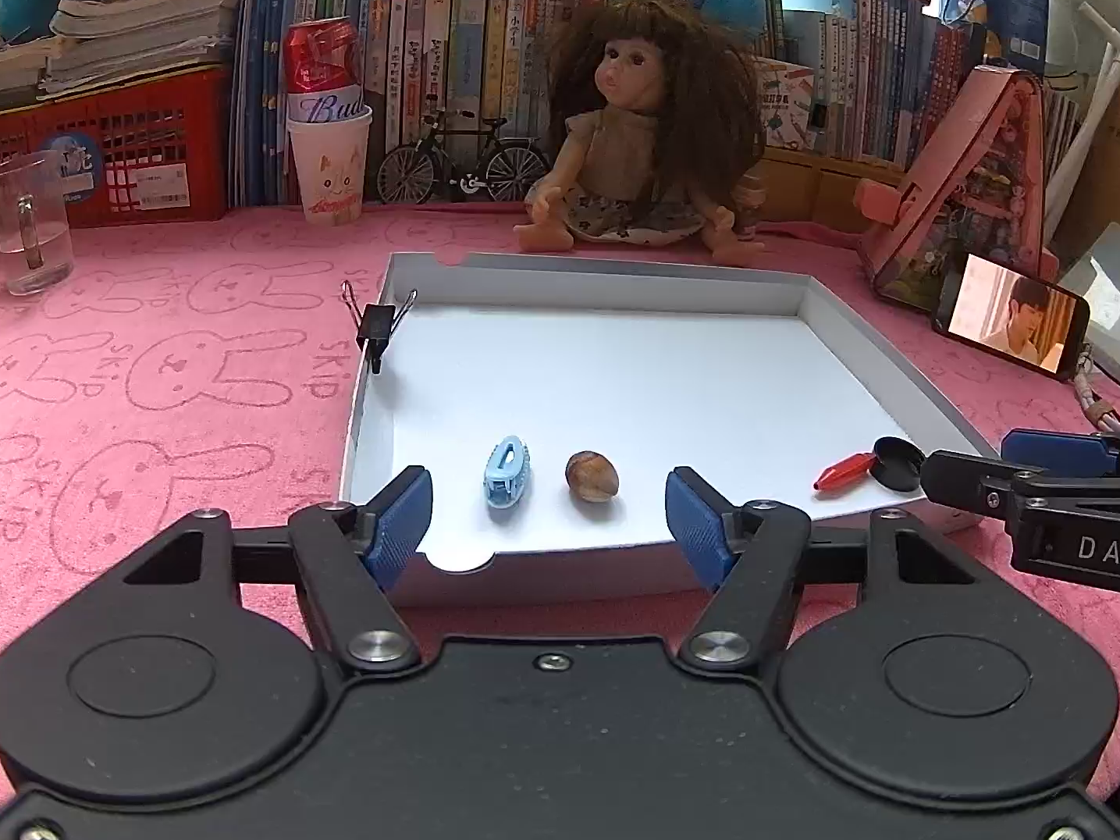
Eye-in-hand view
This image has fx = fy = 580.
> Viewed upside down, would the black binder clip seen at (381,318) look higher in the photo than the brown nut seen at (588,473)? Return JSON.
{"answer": "no"}
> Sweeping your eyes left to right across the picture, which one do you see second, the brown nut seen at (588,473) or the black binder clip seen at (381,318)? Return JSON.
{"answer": "the brown nut"}
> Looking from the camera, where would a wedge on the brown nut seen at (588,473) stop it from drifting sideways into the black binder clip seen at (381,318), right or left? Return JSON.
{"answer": "left"}
